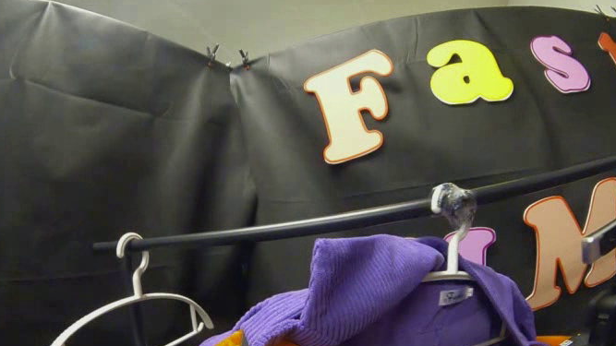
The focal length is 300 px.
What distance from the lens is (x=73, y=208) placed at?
354 mm

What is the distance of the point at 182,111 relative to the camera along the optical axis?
65.8 centimetres

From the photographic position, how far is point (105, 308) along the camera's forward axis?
219mm

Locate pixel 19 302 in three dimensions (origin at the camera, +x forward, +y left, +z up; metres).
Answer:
(0.219, 0.390, -0.200)

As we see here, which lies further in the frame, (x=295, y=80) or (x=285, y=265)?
(x=295, y=80)

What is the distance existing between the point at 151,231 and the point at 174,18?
1.625 m

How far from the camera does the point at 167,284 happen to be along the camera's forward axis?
47.4 cm

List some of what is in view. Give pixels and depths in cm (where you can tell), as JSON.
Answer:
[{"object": "empty white hanger", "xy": [108, 342]}, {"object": "black rail", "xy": [311, 223], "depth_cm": 26.1}, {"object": "purple ribbed knit garment", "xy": [385, 300]}]

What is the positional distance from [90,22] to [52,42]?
0.435ft

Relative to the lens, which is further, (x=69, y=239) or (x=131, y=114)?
(x=131, y=114)

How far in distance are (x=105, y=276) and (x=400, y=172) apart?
64.6 centimetres

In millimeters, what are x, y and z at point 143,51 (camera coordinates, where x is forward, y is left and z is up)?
(594, 389, 358)

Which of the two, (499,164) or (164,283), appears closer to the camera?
(164,283)

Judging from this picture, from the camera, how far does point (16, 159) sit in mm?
279

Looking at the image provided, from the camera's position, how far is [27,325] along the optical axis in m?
0.212

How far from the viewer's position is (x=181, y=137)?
0.629 meters

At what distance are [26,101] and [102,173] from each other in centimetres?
21.2

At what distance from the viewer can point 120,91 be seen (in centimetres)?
50.9
